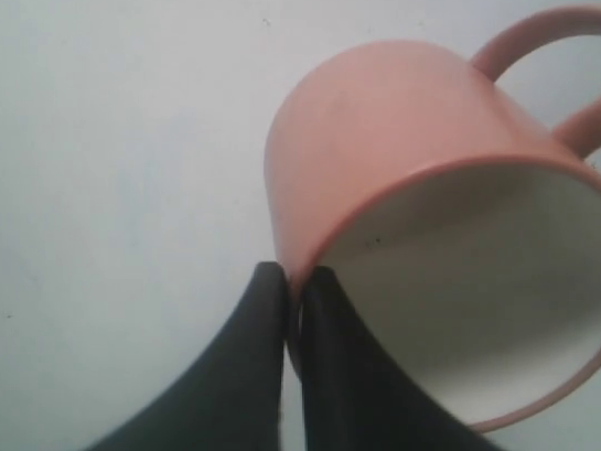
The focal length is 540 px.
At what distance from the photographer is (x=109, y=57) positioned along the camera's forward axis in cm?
25.2

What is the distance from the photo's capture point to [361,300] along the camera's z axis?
0.501 feet

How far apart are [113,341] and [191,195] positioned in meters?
0.088

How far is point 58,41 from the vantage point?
249mm

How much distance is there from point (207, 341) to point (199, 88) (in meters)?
0.132

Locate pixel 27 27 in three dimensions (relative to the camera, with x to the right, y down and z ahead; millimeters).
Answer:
(-125, -91, 246)

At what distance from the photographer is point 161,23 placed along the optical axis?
250 millimetres

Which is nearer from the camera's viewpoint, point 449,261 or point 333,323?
point 333,323

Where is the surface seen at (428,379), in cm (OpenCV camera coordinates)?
(3.4, 4.1, 14.9)

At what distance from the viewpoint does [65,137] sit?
0.261 meters

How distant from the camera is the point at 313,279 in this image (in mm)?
113

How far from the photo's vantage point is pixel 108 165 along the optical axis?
0.266 metres

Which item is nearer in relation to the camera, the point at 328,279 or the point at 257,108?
the point at 328,279

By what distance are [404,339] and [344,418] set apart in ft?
0.243

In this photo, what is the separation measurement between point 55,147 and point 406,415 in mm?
237

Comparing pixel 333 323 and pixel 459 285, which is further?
pixel 459 285

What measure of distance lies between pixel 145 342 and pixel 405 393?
0.770 ft

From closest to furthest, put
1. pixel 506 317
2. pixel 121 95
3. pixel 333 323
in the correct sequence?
1. pixel 333 323
2. pixel 506 317
3. pixel 121 95

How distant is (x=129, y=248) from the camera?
27.8 centimetres

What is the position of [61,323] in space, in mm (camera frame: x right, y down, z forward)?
(-123, 50, 286)

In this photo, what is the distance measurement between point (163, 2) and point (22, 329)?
17.9 cm

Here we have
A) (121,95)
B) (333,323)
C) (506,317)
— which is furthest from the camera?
(121,95)

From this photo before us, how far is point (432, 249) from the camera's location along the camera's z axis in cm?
15.7
